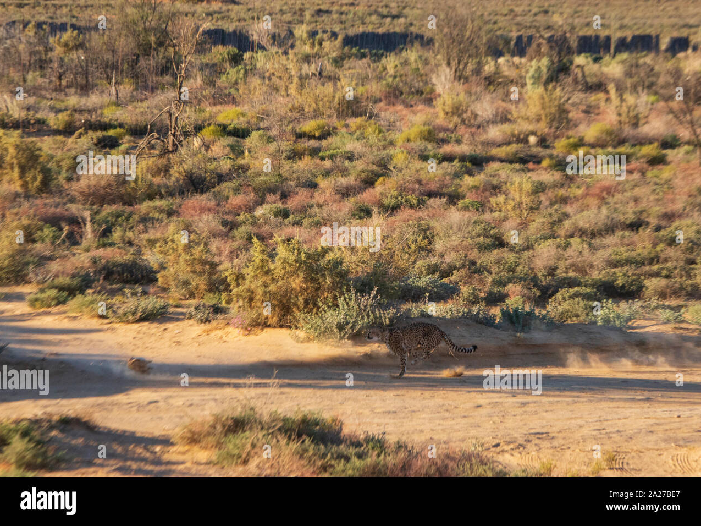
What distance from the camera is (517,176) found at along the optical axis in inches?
728

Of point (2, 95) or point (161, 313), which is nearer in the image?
point (161, 313)

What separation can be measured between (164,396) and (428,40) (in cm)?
4646

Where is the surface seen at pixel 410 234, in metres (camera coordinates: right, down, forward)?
(1.40, -0.65, 12.36)

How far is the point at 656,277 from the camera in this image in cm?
1128

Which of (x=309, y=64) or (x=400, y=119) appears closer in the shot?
(x=400, y=119)

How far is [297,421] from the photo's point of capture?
4.87 m

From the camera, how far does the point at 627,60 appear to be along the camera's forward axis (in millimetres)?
37760

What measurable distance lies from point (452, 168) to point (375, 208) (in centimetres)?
631

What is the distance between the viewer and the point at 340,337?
718 centimetres

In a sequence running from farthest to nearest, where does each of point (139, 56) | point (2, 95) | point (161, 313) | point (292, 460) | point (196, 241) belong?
point (139, 56)
point (2, 95)
point (196, 241)
point (161, 313)
point (292, 460)

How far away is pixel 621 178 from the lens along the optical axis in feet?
59.8

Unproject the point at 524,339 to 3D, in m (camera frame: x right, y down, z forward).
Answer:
(2.54, 1.12, 7.81)

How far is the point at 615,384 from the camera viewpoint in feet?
23.1

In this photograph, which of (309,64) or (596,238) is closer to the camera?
(596,238)

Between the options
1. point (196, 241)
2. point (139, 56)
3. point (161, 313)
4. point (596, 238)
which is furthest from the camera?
point (139, 56)

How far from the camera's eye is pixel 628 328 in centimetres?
859

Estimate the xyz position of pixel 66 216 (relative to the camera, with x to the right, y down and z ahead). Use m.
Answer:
(-6.76, -1.11, 12.72)

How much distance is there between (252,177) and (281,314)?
9.86 metres

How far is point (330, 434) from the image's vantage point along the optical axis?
4937 mm

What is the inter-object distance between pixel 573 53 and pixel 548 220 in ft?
115
